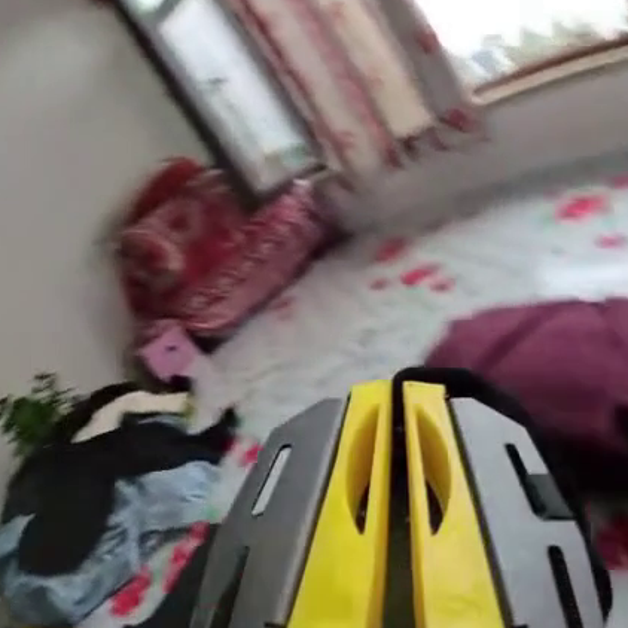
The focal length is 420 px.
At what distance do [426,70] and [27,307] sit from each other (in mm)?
2376

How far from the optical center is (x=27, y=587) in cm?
87.2

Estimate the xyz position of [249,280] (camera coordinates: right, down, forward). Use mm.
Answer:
(-357, -189, 2319)

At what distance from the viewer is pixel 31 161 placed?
2164 mm

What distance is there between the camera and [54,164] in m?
2.242

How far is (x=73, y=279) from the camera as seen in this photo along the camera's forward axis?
7.595 ft

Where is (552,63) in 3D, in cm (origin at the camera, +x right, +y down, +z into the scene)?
(95.3, -112.5, 145.9)

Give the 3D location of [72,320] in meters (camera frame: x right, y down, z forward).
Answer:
(-1.432, -0.012, 2.295)

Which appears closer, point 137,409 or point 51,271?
point 137,409

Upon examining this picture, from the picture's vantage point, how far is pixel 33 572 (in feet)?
2.957

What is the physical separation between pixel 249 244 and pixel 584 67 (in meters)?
1.857

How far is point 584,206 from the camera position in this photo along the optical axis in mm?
1238

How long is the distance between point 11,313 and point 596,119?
3066 millimetres

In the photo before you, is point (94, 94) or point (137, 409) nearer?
point (137, 409)

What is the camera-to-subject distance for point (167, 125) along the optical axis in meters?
2.579

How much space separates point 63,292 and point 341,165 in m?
1.754

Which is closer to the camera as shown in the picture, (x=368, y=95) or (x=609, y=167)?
(x=609, y=167)

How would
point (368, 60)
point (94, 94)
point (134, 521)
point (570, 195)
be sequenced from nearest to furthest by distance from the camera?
point (134, 521) < point (570, 195) < point (368, 60) < point (94, 94)

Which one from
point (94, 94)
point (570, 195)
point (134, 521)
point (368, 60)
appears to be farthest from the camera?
point (94, 94)

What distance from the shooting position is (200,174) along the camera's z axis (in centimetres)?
238.8

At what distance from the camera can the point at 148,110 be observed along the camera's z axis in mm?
2504

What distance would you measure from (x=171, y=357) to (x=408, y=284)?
1.260 metres

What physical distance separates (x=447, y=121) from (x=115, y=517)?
194.6 centimetres
